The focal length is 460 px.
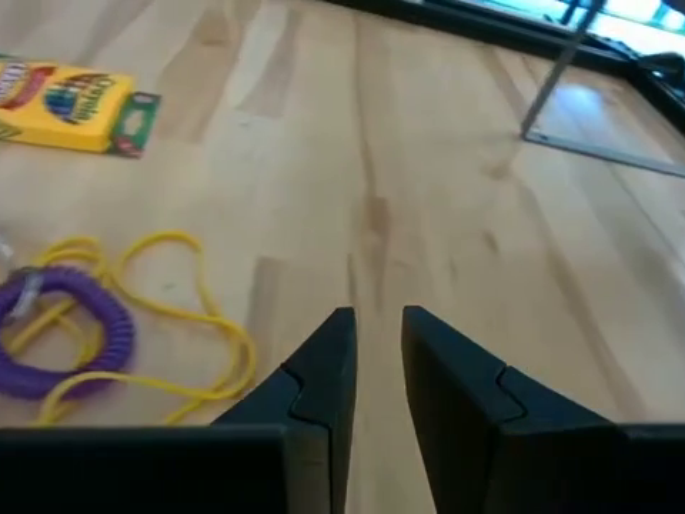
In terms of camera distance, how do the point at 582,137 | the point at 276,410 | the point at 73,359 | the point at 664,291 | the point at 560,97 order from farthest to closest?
the point at 560,97
the point at 582,137
the point at 664,291
the point at 73,359
the point at 276,410

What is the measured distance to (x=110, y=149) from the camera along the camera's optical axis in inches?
9.75

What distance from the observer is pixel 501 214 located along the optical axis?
0.293m

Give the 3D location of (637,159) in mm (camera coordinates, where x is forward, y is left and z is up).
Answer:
(403, -258, 85)

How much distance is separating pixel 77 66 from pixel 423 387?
0.318 metres

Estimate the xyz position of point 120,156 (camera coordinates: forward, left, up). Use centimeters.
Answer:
(24.6, 11.7, 5.3)

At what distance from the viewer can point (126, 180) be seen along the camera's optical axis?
235mm

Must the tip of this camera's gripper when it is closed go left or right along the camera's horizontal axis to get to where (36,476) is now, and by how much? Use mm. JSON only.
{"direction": "left", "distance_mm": 35}

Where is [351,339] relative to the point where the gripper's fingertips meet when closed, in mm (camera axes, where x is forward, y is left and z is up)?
(-21, 9, 3)

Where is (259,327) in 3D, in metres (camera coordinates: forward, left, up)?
(0.192, 0.034, -0.029)

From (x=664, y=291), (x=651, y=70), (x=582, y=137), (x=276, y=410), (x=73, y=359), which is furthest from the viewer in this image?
(x=651, y=70)

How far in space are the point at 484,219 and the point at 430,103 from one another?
147mm

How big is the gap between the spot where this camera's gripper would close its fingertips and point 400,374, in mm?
89

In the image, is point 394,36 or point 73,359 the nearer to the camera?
point 73,359

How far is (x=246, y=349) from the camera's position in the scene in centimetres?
18.3

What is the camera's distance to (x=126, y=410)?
0.156m

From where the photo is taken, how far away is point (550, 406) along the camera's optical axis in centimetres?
6.2

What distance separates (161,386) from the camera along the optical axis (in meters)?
0.164

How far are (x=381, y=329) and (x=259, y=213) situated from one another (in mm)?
88

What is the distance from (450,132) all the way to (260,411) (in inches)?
13.09

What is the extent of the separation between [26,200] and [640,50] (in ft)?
2.252

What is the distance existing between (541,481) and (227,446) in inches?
1.29

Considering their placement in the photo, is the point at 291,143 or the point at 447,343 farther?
the point at 291,143

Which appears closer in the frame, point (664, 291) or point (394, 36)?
point (664, 291)

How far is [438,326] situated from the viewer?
9.4 cm

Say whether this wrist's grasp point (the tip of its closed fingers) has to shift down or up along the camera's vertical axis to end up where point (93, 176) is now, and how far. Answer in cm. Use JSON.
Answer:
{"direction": "up", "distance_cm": 5.8}

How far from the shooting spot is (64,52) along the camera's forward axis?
30.9cm
